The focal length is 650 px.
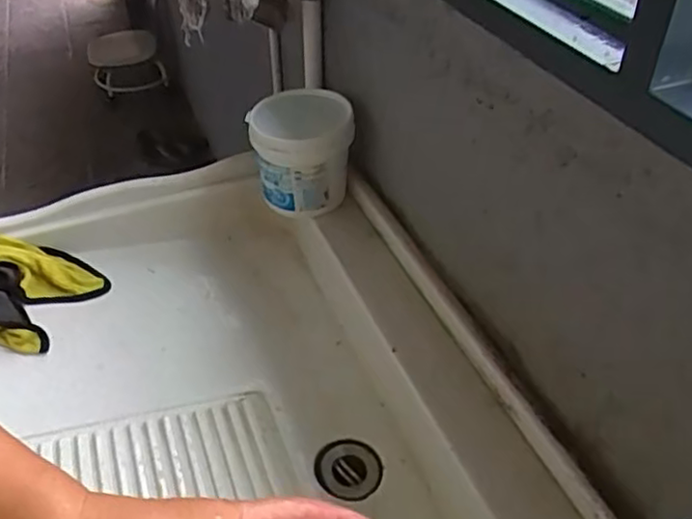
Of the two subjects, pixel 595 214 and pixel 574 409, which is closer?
pixel 595 214

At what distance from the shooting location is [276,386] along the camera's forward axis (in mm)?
752

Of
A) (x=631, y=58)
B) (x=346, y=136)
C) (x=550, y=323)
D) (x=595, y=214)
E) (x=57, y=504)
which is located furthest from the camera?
(x=346, y=136)

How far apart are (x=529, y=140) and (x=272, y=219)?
18.21 inches

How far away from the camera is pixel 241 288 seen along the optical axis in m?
0.86

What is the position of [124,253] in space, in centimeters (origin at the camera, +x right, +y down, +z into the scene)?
(-30.0, -0.8, 85.6)

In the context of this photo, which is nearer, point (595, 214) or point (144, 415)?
point (595, 214)

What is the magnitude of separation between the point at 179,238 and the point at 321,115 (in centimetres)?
26.6

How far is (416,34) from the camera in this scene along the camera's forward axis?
2.048ft

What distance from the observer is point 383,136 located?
29.85 inches

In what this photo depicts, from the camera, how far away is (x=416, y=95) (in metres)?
0.66

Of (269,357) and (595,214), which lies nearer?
(595,214)

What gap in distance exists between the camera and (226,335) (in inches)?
31.46

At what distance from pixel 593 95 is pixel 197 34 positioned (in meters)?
0.51

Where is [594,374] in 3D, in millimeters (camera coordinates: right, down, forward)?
(187, 87, 525)

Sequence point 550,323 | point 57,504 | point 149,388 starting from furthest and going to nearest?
point 149,388
point 550,323
point 57,504

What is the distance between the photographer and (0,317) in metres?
0.73

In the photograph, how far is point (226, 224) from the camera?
896 mm

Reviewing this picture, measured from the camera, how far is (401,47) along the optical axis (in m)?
0.67

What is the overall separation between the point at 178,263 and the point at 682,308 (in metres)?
0.62

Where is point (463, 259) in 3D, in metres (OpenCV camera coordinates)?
(0.116, -0.001, 0.668)

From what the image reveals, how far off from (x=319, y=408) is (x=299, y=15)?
1.599ft

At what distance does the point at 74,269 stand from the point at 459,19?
22.05 inches
